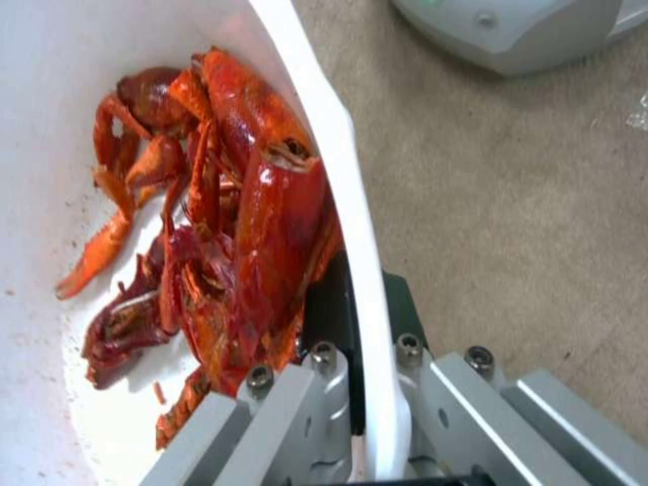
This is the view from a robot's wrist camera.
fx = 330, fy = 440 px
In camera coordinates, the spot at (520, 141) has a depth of 585 millimeters.
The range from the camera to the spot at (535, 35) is 458 millimeters.
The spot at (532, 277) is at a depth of 583 millimeters.
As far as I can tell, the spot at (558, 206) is 562 millimeters from the camera.
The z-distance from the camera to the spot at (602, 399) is 558 millimeters.
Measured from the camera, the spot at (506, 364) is 605 millimeters away.
